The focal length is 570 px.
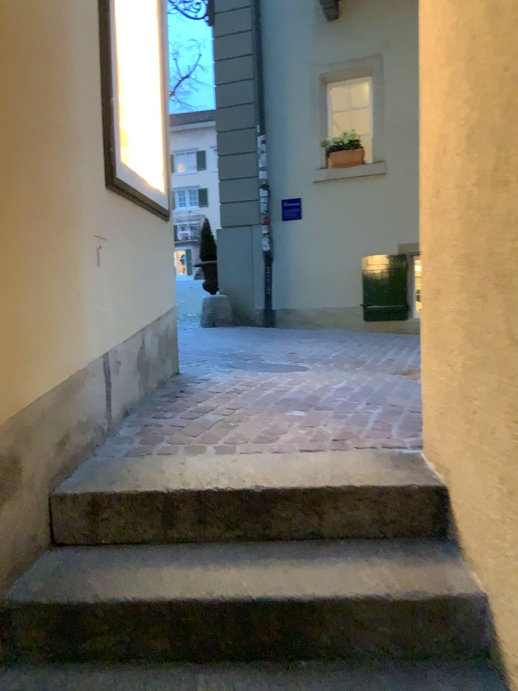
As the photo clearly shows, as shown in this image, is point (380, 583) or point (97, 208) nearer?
point (380, 583)

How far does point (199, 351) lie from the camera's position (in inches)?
184

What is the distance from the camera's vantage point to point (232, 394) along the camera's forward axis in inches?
121

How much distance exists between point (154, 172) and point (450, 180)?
226cm

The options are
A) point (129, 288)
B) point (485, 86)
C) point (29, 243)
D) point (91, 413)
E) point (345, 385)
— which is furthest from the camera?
point (345, 385)

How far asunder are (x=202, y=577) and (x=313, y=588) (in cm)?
30

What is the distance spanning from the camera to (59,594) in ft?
5.03

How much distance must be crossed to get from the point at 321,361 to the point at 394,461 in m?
2.37

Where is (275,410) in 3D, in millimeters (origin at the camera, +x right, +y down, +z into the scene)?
(82, 344, 2723)

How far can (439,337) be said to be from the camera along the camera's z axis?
173 cm

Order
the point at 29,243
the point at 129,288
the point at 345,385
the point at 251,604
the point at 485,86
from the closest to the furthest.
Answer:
the point at 485,86
the point at 251,604
the point at 29,243
the point at 129,288
the point at 345,385

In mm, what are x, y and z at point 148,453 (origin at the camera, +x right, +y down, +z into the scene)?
(-415, 438, 2172)

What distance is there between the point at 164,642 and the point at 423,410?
1.09 metres

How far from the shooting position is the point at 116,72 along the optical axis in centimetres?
261

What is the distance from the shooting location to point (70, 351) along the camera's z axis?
2.05 metres

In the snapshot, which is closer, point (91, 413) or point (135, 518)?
point (135, 518)

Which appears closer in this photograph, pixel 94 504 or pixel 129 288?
pixel 94 504

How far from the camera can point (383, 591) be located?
1479mm

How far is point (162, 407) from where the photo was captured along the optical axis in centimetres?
282

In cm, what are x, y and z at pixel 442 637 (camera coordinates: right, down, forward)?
(47, 76, 146)

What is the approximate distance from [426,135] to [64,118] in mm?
1239

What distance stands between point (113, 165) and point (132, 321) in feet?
2.48

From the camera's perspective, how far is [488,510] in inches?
54.8
